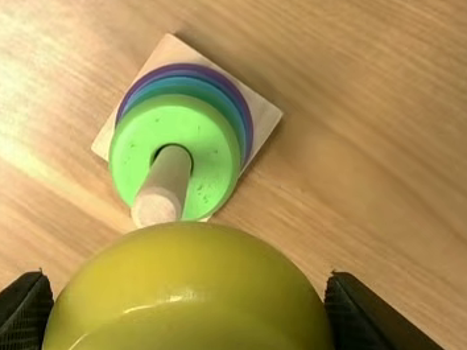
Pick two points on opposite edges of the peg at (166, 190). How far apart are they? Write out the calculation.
True size ≈ 1.3 cm
Opposite edges: (145, 180), (185, 199)
Size in pixels = sqrt((185 - 145)^2 + (199 - 180)^2) = 44 px
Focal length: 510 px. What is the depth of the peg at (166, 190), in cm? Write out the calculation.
Distance from the camera = focal length * true size / size in pixels = 510 * 1.3 / 44 = 15.1 cm
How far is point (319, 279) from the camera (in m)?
0.329
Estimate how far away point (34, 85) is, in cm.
32.3
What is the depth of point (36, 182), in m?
0.330
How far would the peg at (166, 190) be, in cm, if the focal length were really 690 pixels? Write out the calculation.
Distance from the camera = focal length * true size / size in pixels = 690 * 1.3 / 44 = 20.4 cm
